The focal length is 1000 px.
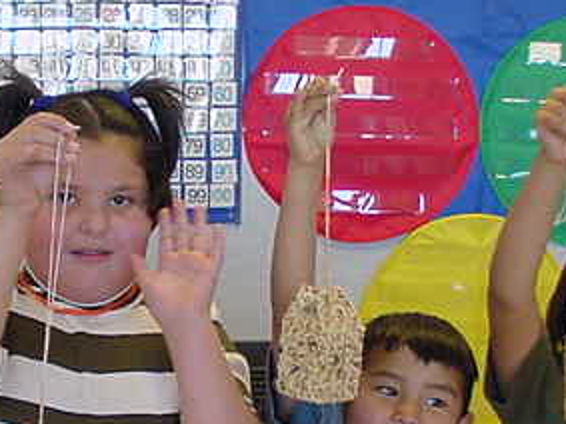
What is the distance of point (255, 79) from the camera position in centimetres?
250

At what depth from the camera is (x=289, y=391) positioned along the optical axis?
1018 mm

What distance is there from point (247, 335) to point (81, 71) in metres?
0.78

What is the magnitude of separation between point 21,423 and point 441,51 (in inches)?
70.7

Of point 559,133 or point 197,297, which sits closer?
point 197,297

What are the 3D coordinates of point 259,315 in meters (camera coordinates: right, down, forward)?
(-0.06, 0.26, 2.52)

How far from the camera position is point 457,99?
2577 mm

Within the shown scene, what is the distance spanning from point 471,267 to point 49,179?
173 cm

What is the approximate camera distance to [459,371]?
1.24 m

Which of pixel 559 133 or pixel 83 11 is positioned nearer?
pixel 559 133

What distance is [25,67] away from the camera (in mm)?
2408

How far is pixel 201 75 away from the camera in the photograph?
8.12ft

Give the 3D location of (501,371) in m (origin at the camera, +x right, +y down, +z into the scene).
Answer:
(0.28, 0.21, 1.32)

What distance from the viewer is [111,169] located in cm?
107

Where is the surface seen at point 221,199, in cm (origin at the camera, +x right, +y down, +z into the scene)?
(-16, -3, 249)

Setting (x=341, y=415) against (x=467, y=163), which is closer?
(x=341, y=415)

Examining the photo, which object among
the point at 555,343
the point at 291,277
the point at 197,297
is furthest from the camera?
the point at 555,343

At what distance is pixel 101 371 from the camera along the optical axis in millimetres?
1051

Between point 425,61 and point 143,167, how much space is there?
1.57 m

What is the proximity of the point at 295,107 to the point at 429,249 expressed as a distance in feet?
4.93

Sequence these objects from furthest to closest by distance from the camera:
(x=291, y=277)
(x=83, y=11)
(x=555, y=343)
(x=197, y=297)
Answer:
(x=83, y=11) → (x=555, y=343) → (x=291, y=277) → (x=197, y=297)

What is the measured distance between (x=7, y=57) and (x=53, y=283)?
1489 millimetres

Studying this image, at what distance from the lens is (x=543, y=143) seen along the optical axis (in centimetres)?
119
